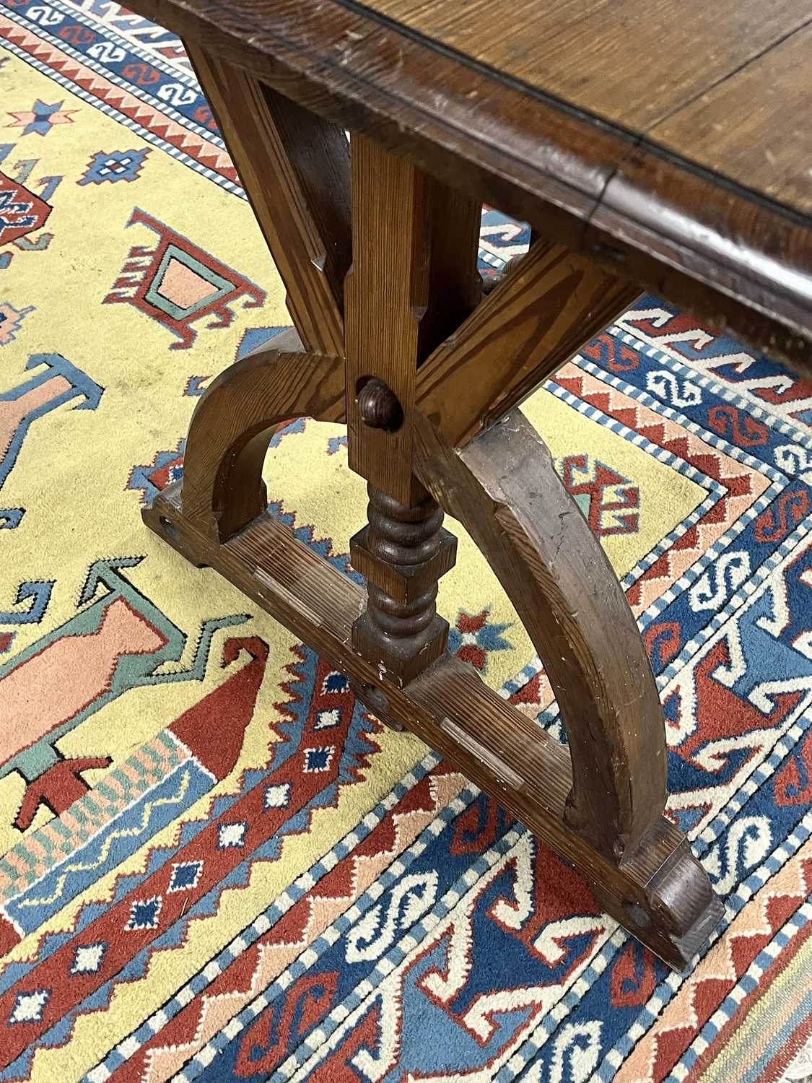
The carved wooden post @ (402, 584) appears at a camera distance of 1.59 meters.
